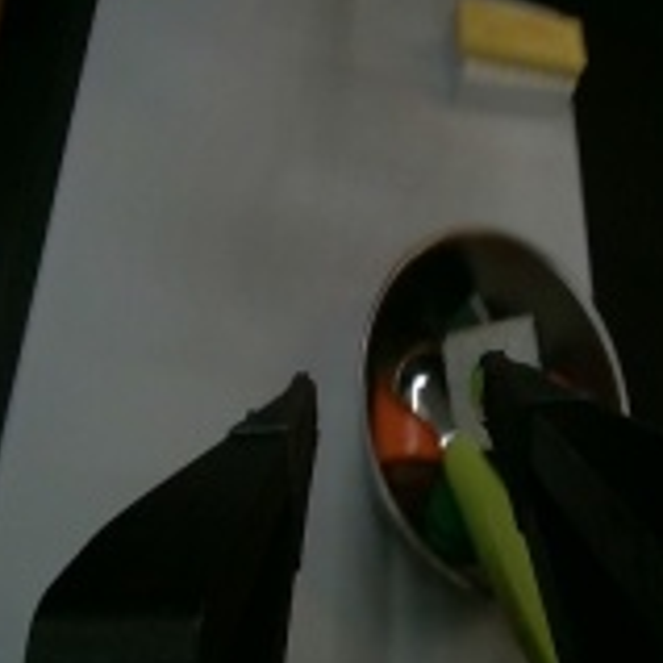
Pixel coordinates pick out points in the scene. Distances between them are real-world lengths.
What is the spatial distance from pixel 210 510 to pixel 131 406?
0.195m

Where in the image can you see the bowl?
[473,410]

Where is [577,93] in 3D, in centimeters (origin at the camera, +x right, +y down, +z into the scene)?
(15.2, -11.0, 38.7)

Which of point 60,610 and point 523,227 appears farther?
point 523,227

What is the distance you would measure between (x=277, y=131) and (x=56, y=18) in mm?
115

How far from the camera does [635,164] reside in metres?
0.382

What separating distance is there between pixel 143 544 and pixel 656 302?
0.341 meters

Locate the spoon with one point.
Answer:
(502, 527)

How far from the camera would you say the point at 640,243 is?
364 mm

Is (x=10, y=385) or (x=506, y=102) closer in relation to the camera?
(x=10, y=385)

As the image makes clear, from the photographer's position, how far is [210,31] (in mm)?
339

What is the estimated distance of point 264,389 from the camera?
290 millimetres

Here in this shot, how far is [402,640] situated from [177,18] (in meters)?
0.252

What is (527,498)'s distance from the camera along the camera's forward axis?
4.82 inches

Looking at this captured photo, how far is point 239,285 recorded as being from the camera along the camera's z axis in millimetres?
302

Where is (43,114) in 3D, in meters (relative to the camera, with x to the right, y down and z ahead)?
(-0.133, -0.075, 0.305)

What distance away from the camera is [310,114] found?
33.9 cm

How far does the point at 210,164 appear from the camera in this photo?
0.317 m

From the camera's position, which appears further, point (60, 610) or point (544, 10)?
point (544, 10)
